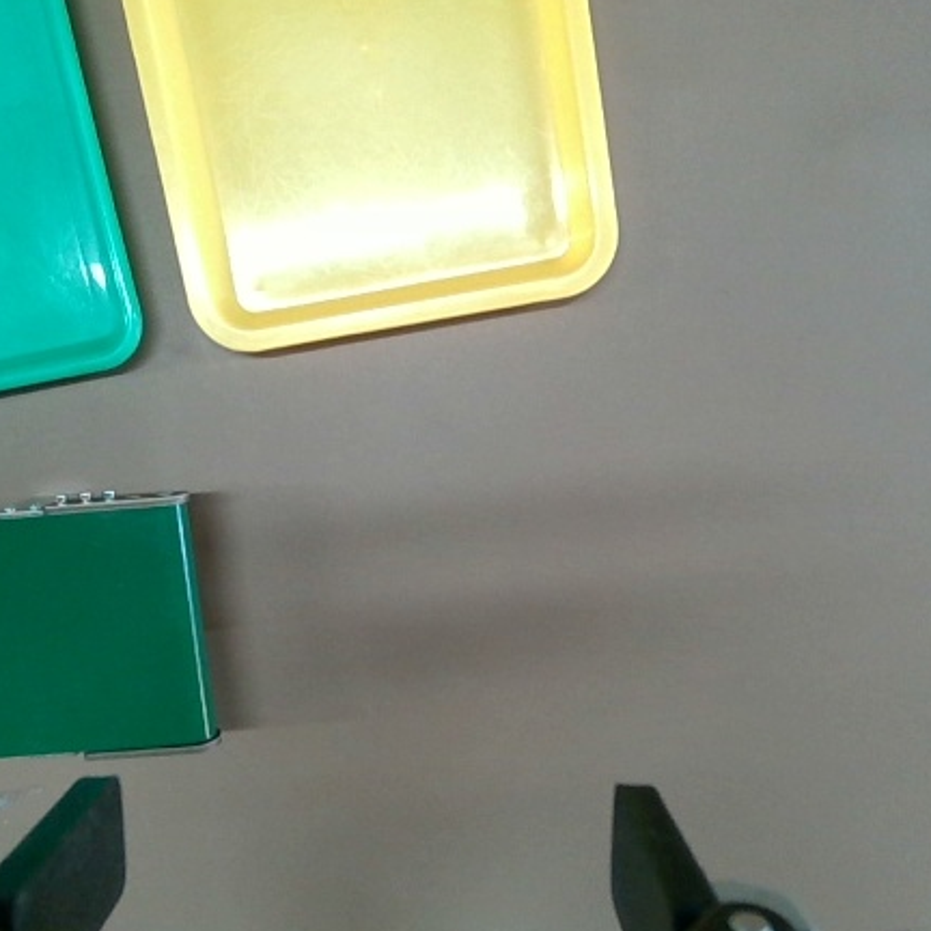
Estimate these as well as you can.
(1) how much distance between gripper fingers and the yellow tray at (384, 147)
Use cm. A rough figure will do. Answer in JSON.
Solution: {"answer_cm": 45}
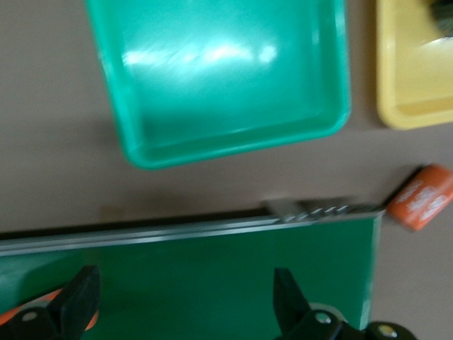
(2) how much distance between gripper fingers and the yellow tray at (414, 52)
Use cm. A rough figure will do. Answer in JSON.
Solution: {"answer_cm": 36}
